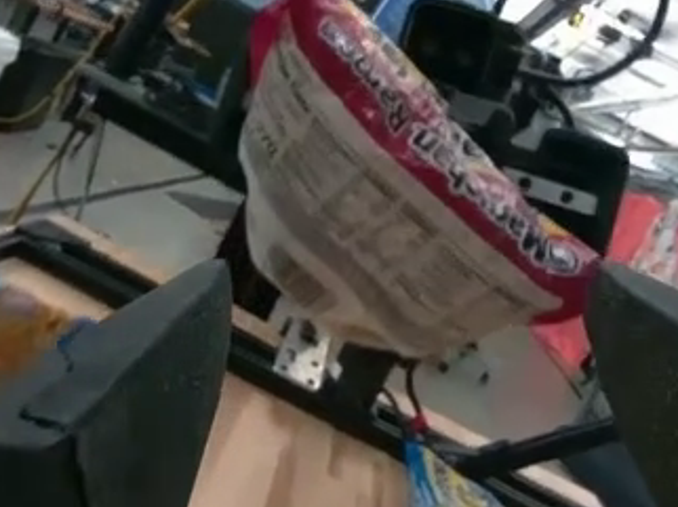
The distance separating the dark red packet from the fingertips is 9.3 cm.
